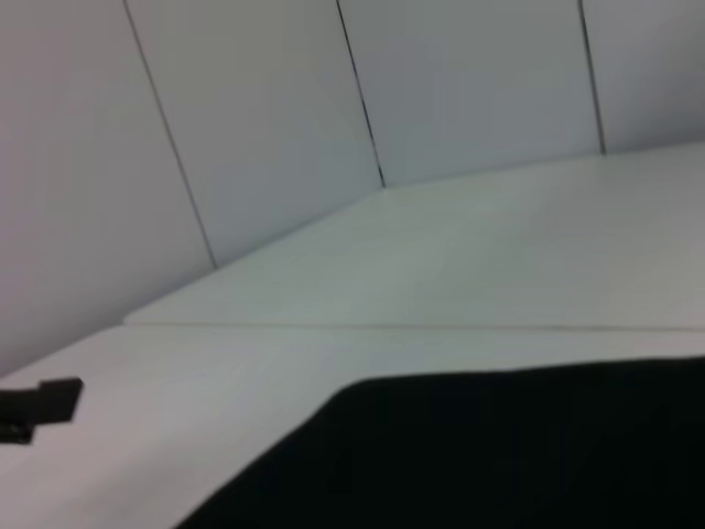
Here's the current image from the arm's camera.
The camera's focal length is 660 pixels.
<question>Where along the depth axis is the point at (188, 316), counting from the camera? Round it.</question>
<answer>76 centimeters.</answer>
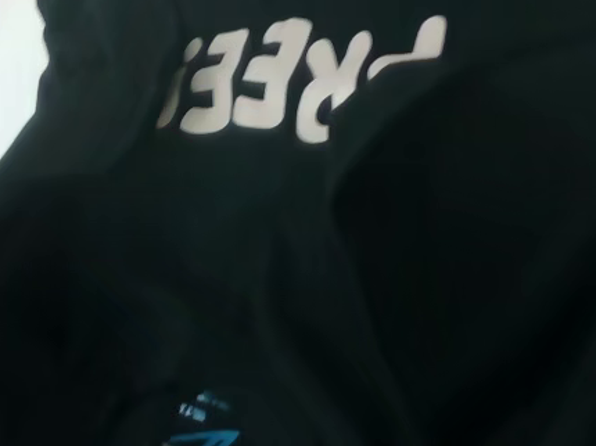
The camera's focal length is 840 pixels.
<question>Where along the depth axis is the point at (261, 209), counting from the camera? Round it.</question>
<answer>37 centimeters.</answer>
